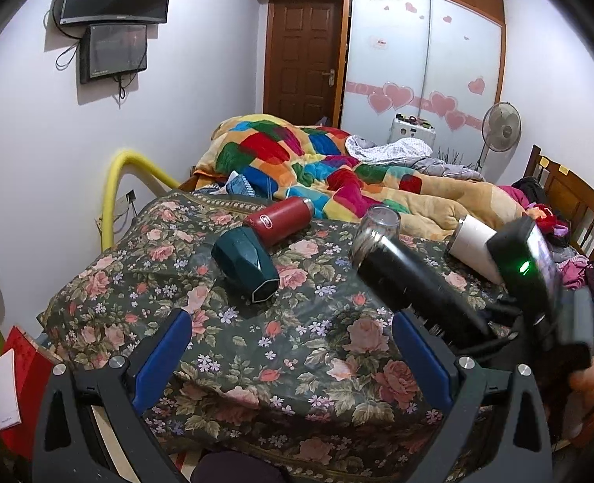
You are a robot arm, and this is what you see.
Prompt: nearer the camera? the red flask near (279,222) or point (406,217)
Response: red flask near (279,222)

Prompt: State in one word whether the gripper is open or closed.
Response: Open

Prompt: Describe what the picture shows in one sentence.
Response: A gripper faces a table with a dark floral cloth holding several bottle- or cup-like items, with a colourful patchwork blanket, a fan and a wooden door behind it.

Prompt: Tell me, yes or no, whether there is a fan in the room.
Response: Yes, there is a fan.

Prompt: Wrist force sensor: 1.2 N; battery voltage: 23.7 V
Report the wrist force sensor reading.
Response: 1.2 N

